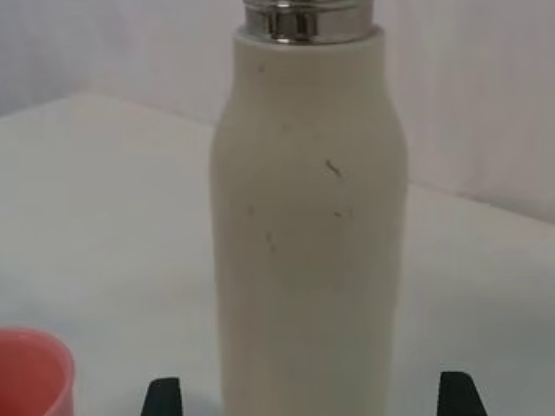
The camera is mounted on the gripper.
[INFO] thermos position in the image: <308, 290>
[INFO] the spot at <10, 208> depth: 538 millimeters.
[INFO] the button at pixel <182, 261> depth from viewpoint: Button not found.
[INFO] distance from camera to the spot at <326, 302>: 210 millimeters.
